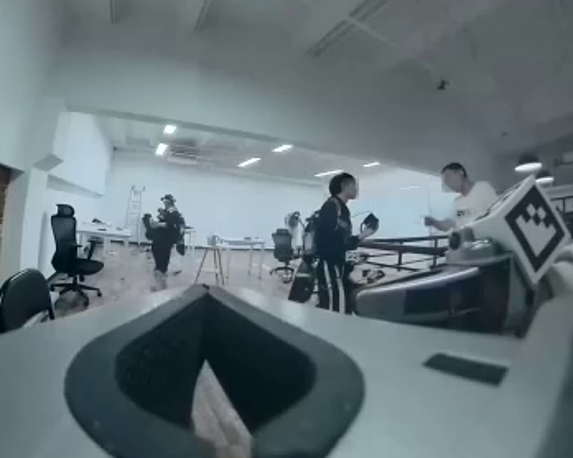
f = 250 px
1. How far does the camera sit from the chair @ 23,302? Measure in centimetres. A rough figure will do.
57 cm
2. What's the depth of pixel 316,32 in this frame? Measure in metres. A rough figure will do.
2.46 m
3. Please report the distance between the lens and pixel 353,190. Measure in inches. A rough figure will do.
87 in
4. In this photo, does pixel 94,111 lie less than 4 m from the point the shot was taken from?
yes
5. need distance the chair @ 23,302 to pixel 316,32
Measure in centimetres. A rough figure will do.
350 cm
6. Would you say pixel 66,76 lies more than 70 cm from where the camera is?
yes
